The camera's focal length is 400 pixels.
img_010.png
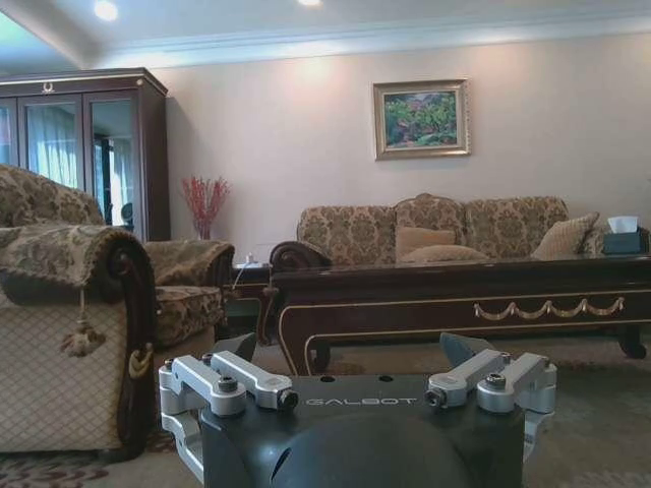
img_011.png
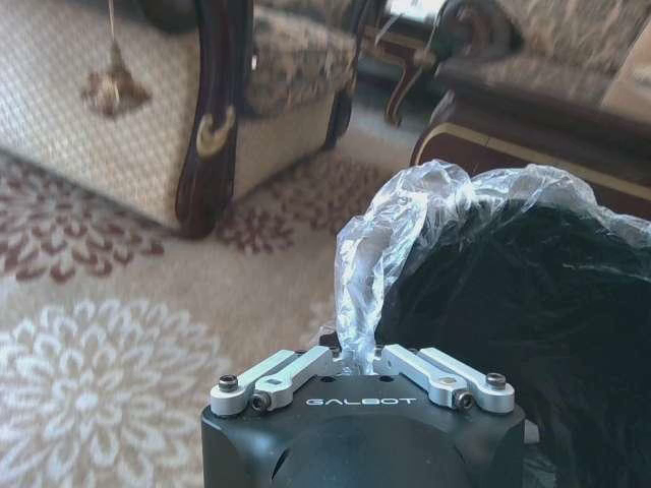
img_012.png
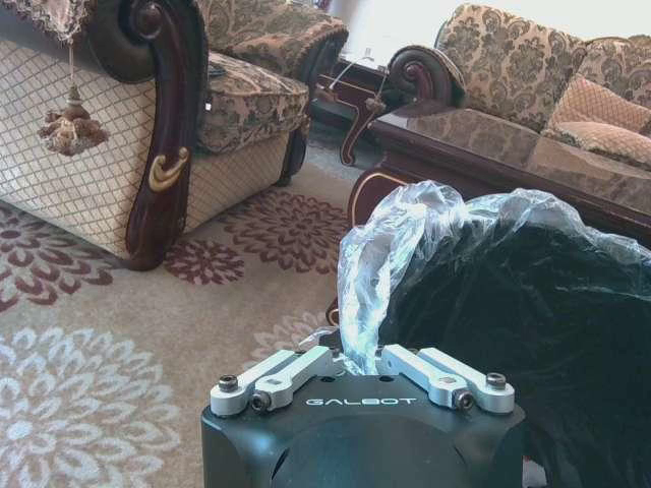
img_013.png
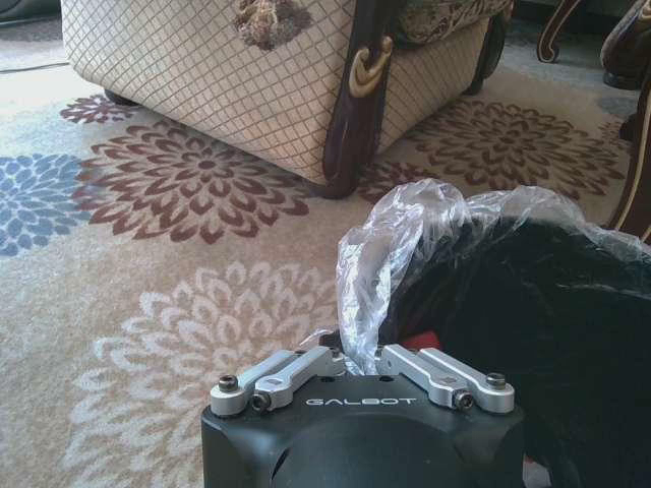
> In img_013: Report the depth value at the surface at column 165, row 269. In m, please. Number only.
0.69
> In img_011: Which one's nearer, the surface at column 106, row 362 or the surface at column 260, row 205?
surface at column 106, row 362
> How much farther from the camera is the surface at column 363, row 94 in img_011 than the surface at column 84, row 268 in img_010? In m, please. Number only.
1.62
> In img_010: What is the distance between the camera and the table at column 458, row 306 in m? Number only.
1.24
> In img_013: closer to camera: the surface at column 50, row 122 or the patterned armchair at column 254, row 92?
patterned armchair at column 254, row 92
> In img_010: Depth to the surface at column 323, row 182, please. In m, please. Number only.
3.45
